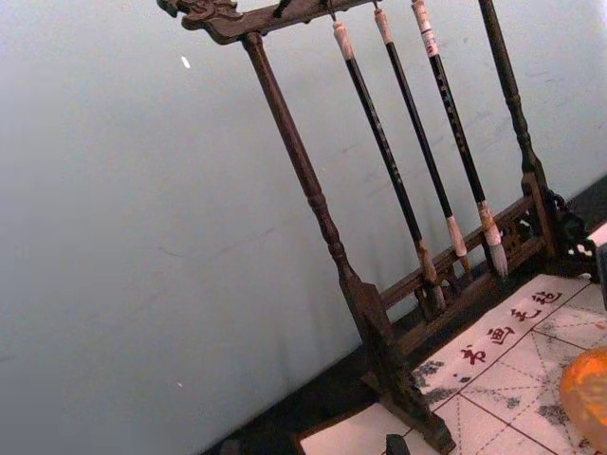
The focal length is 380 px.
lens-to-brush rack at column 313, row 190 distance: 9 inches
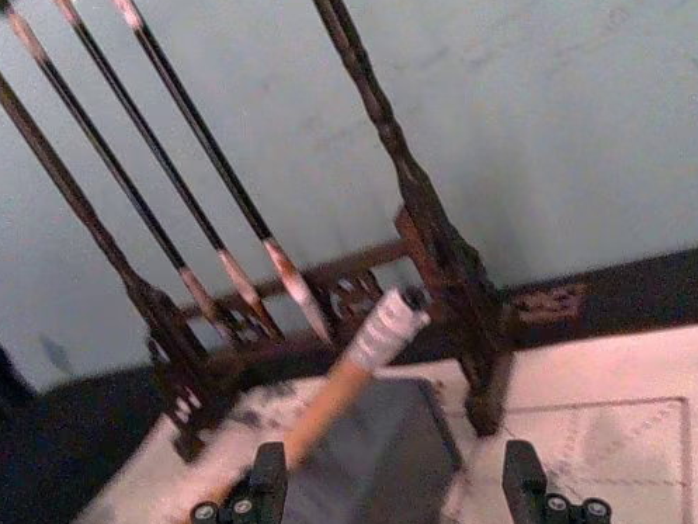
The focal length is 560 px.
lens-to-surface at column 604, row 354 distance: 12 inches
